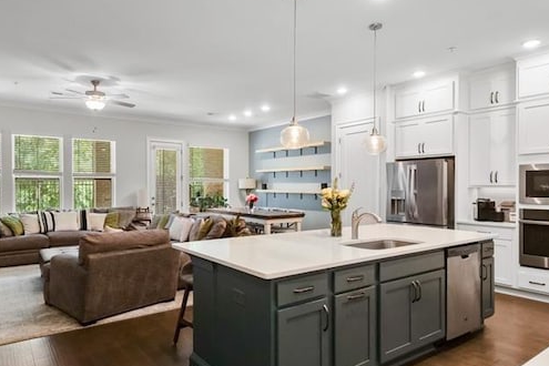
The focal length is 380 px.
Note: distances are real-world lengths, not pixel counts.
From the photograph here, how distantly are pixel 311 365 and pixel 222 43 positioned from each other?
10.7 ft

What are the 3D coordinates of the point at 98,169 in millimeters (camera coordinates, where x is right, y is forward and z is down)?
(-3695, 7675, -291)

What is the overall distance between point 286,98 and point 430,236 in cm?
392

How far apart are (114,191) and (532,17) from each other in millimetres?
7300

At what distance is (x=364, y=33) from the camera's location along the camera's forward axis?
3898 mm

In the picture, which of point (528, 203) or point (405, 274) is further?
point (528, 203)

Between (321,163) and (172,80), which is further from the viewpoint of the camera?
(321,163)

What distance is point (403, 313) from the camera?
277 cm

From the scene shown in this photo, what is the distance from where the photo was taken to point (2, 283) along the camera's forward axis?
4.73 meters

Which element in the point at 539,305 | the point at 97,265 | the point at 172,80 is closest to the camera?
the point at 97,265

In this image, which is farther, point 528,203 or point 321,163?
point 321,163

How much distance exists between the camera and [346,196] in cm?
328

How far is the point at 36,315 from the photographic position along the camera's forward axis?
364 cm

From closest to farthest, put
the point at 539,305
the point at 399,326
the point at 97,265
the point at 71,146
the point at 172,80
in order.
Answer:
the point at 399,326 → the point at 97,265 → the point at 539,305 → the point at 172,80 → the point at 71,146

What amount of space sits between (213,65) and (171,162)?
4.35 meters

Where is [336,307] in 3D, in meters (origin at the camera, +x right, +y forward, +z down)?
(0.37, 2.33, 0.76)

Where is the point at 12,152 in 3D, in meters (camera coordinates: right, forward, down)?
(-4.81, 6.63, -0.56)

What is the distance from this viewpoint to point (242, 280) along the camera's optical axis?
222 cm

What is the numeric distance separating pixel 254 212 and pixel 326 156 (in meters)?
2.01

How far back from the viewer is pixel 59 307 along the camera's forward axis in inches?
150

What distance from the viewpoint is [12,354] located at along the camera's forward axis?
2821 mm

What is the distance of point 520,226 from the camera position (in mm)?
4614

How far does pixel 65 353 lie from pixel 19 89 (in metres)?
4.56
